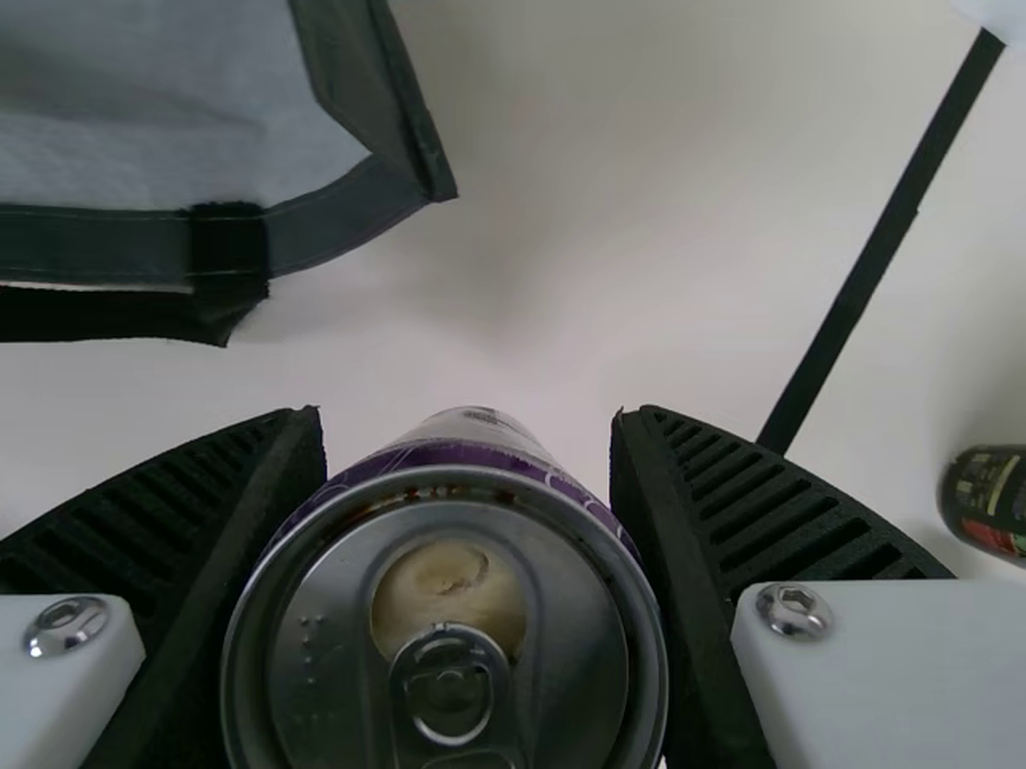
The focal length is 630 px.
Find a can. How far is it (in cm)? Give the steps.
Position in the image: (451, 609)
Edges: (246, 587), (648, 587)
Apparent span = 648 - 246 = 402 px
Real span ~ 5.0 cm
Depth = focal length * real span / apparent span = 630 * 5.0 / 402 = 7.8 cm
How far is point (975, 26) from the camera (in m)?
0.369
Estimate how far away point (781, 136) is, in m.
0.356
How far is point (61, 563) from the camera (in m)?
0.074
